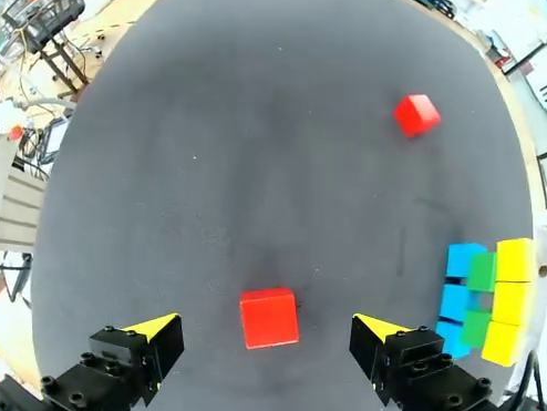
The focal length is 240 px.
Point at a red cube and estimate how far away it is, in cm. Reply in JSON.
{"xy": [269, 318], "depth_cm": 12.3}
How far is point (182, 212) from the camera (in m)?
0.154
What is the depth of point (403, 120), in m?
0.176
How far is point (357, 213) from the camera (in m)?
0.167
